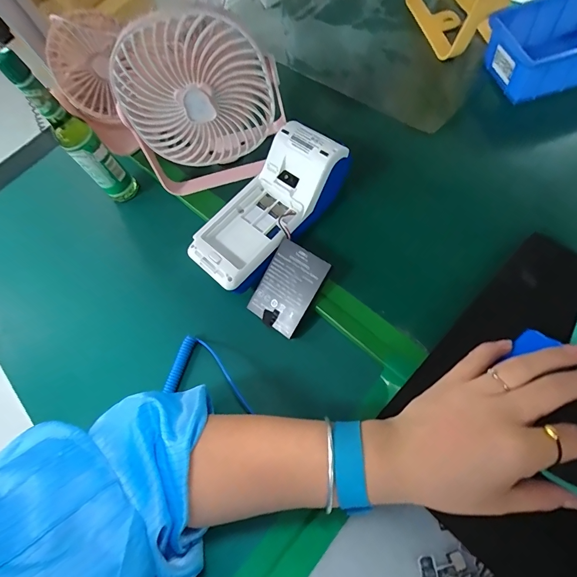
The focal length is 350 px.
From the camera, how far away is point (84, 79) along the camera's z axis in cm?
41.7

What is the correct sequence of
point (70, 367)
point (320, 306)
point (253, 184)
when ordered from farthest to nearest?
point (70, 367)
point (253, 184)
point (320, 306)

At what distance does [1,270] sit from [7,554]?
62.8 centimetres

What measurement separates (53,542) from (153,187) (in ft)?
1.352

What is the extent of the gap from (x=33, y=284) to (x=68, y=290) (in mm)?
66

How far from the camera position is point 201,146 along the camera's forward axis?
1.312ft

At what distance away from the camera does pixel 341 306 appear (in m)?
0.348

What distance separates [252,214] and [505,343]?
0.277m

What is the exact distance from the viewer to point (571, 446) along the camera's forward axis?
0.698 feet

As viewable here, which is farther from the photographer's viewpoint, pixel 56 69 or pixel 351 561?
pixel 56 69

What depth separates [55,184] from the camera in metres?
0.508

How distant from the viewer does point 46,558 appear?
177 millimetres

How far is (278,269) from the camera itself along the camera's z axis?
1.181 ft

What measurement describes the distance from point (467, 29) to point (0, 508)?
23.49 inches

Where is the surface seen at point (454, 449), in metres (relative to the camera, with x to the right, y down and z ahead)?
(0.108, 0.105, 0.227)

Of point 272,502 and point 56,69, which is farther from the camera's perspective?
point 56,69

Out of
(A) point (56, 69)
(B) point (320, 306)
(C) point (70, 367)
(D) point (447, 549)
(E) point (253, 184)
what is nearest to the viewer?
(D) point (447, 549)

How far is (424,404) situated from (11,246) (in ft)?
2.276

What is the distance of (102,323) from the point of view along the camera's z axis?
0.831 metres

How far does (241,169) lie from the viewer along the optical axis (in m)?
0.437

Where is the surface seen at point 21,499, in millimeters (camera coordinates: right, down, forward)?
(-152, 120, 198)

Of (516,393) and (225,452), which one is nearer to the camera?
(516,393)

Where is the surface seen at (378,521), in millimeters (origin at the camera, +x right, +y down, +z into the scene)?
(71, 184, 276)
